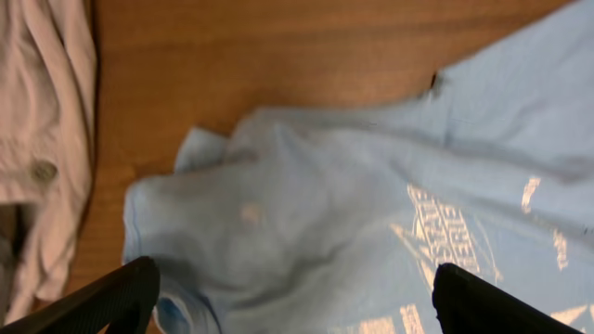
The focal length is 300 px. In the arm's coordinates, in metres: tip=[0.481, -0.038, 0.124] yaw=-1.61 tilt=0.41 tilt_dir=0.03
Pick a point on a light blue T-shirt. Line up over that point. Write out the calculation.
Light blue T-shirt: at (310, 213)
Going straight down, the gripper lands at: (302, 204)
Offset right in the image ≈ 0.005 m
Offset up in the image ≈ -0.008 m
Image right, in the arm's axes = (cos(yaw), sin(yaw)) = (cos(-1.61), sin(-1.61)) = (-0.039, -0.999)
Image up, in the arm's axes = (-sin(yaw), cos(yaw)) = (0.999, -0.039)
Move = offset right × image right + offset up × image up = 0.005 × (-0.039, -0.999) + (-0.008) × (0.999, -0.039) = (-0.008, -0.005) m
Target = tip + move = (0.481, -0.038) + (-0.008, -0.005) = (0.473, -0.043) m
Length of the move = √((-0.008)² + (-0.005)²) = 0.009 m
Lined up before moving (within 0.02 m)? 0.009 < 0.02, so yes
